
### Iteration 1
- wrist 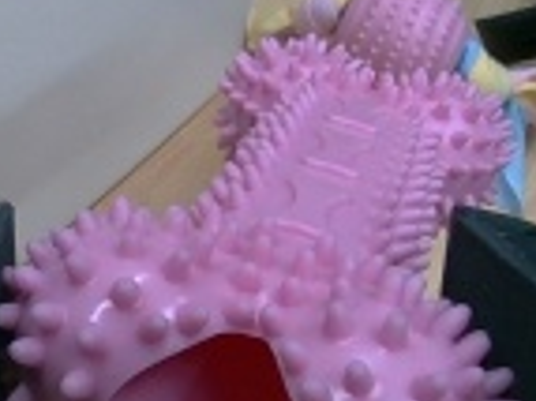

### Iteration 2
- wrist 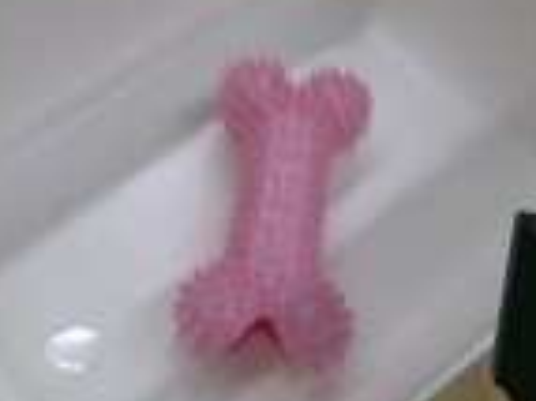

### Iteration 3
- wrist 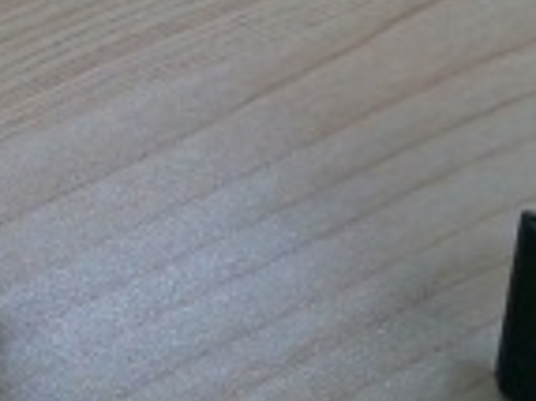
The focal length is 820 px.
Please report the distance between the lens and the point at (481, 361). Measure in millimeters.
112

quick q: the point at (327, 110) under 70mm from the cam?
No

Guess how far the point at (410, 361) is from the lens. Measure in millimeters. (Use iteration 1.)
81

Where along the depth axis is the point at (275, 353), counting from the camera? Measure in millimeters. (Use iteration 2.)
286

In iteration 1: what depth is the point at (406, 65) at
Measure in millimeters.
334

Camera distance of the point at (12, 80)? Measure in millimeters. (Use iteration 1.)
201

